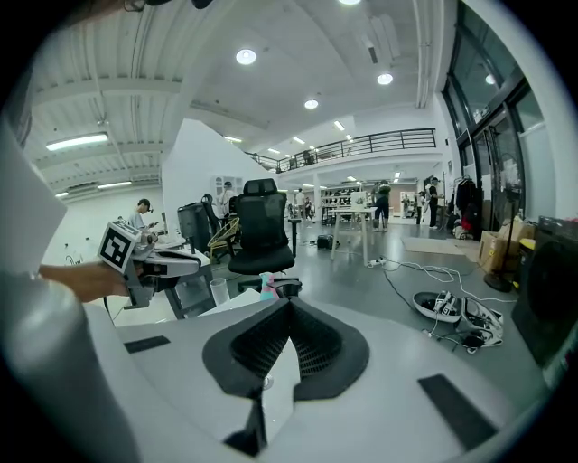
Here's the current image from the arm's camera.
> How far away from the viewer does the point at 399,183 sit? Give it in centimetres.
549.0cm
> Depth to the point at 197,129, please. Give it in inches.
110.8in
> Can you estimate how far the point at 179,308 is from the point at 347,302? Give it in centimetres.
140.2cm
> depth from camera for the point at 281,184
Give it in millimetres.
7126mm
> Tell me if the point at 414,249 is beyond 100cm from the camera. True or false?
True
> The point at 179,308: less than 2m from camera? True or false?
True
